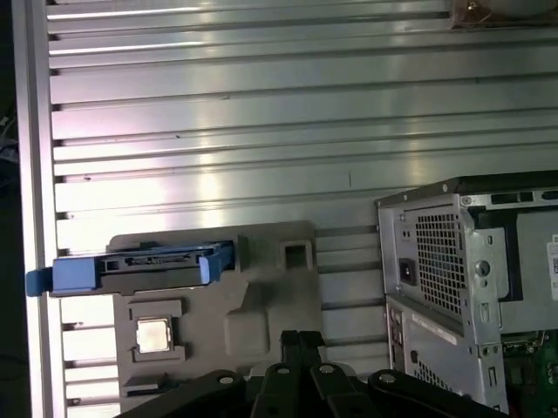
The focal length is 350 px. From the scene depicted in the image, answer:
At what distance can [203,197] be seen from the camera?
37.6 centimetres

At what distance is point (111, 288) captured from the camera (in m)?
0.216

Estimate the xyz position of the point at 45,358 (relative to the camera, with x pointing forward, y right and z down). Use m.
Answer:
(0.366, -0.249, 0.155)

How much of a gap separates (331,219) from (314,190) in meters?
0.037

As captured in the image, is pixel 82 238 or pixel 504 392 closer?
pixel 504 392

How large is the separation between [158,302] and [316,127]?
25.1 centimetres

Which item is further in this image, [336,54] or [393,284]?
[336,54]

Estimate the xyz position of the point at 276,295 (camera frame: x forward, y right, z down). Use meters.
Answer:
(0.367, -0.001, 0.087)

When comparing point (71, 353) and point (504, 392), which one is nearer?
point (504, 392)

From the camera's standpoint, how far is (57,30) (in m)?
0.381

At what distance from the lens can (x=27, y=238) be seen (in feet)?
1.211

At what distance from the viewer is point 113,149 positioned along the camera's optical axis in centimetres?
37.7

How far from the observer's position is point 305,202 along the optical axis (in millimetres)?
378

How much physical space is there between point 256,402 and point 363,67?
37.8 centimetres

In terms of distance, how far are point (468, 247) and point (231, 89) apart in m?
0.289

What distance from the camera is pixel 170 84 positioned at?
0.381 m

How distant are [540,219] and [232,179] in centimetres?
27.3

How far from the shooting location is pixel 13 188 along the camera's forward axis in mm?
1175

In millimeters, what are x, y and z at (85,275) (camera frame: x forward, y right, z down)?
(212, -119, 38)

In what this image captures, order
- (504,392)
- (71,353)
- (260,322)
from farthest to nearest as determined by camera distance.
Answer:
1. (71,353)
2. (260,322)
3. (504,392)

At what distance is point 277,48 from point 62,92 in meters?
0.244

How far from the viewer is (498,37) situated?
390 mm

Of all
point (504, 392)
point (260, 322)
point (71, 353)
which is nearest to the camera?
point (504, 392)
